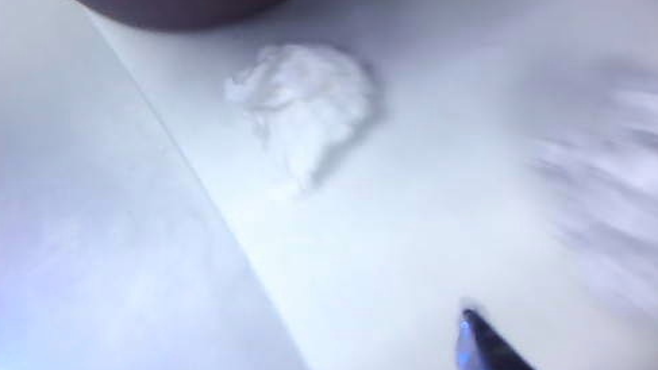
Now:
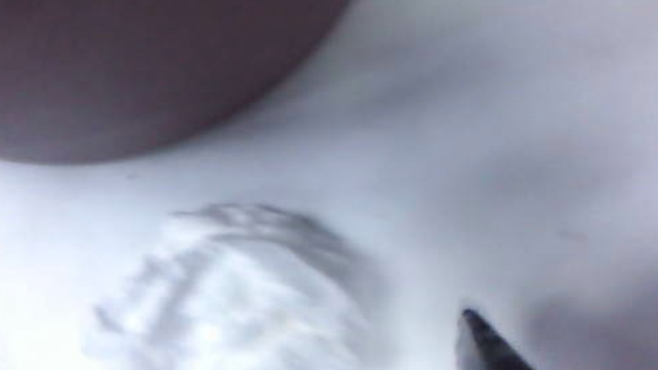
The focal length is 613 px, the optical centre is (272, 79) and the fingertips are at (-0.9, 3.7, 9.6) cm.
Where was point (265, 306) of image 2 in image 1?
[319, 76]
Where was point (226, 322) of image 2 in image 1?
[298, 84]
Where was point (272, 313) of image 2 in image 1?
[323, 81]
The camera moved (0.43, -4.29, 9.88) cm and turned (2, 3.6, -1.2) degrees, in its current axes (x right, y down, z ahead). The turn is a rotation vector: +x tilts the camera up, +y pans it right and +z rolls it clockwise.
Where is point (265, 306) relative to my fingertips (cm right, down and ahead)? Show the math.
Match in image 1: (319, 76)
Lens distortion: small
Corrected for the turn = (319, 76) rotated by (-2, -3.6, 1.2) degrees = (280, 98)
Disparity in y = 98 - 306 = -208 px
Pixels from centre = 98 - 79 = 19 px
Depth = (focal length × move down - pixels from centre × move ahead) / disparity = (613 × (-4.29) - 19 × 9.88) / (-208) = (-2629.77 - 187.72) / (-208) = -2817.49 / (-208) = 13.5 cm
Right of the camera = (x - centre x) × depth / focal length = (265 - 272) × 13.5 / 613 = -0.2 cm
Down from the camera = (y - centre y) × depth / focal length = (306 - 79) × 13.5 / 613 = 5.0 cm
From the fingertips = (right, down, depth) - fingertips = (-0.2, 5.0, 13.5) - (-0.9, 3.7, 9.6) = (0.7, 1.3, 3.9) cm
If I closed now, would that point be between the fingertips? no
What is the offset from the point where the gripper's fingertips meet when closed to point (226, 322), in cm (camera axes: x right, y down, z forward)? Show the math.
Match in image 1: (298, 84)
Lens distortion: small
Corrected for the turn = (298, 84) rotated by (-2, -3.6, 1.2) degrees = (259, 106)
Disparity in y = 106 - 322 = -216 px
Pixels from centre = 106 - 79 = 27 px
Depth = (focal length × move down - pixels from centre × move ahead) / disparity = (613 × (-4.29) - 27 × 9.88) / (-216) = (-2629.77 - 266.76) / (-216) = -2896.53 / (-216) = 13.4 cm
Right of the camera = (x - centre x) × depth / focal length = (226 - 272) × 13.4 / 613 = -1.0 cm
Down from the camera = (y - centre y) × depth / focal length = (322 - 79) × 13.4 / 613 = 5.3 cm
From the fingertips = (right, down, depth) - fingertips = (-1.0, 5.3, 13.4) - (-0.9, 3.7, 9.6) = (-0.1, 1.6, 3.8) cm
If I closed now, would that point be between the fingertips? no
